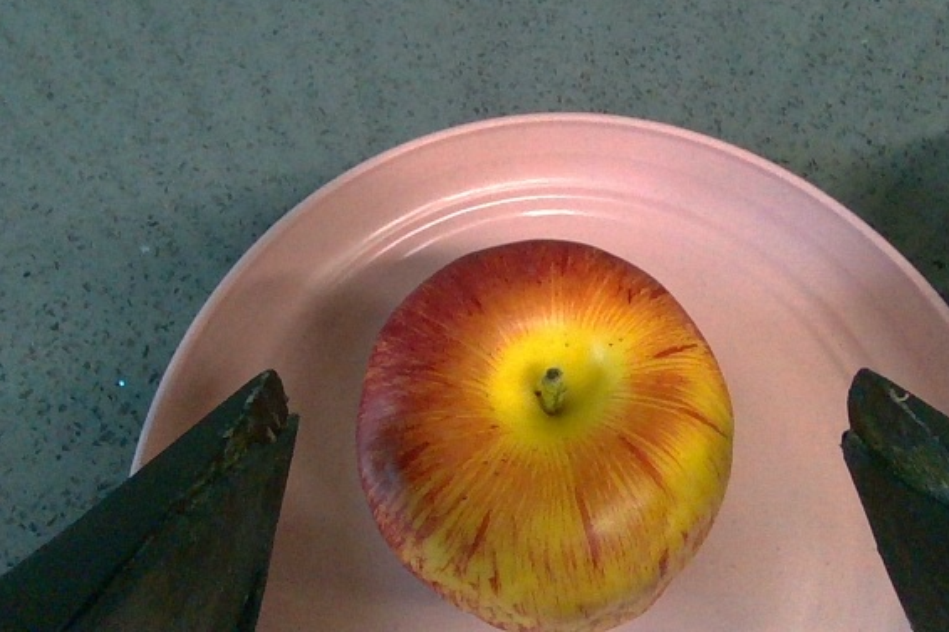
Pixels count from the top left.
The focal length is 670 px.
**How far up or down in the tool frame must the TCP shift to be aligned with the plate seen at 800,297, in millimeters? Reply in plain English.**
The up/down move of the end effector in its own frame that lines it up with the plate seen at 800,297 is 34 mm down.

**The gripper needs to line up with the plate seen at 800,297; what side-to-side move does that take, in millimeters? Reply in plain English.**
The horizontal offset in the image from the tool tip to the plate seen at 800,297 is 74 mm to the right.

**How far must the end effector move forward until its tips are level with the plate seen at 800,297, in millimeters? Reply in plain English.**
The gripper's remaining advance to be level with the plate seen at 800,297 is 71 mm.

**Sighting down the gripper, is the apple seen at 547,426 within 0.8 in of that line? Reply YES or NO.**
YES

